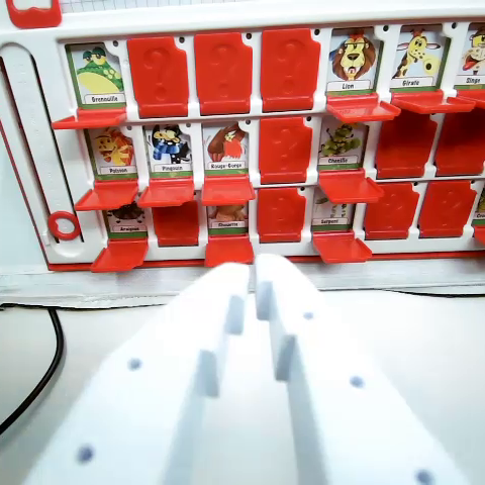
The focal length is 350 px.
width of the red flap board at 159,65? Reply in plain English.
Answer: 2.7 cm or so.
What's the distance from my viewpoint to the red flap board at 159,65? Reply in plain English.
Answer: 17.2 cm, roughly.
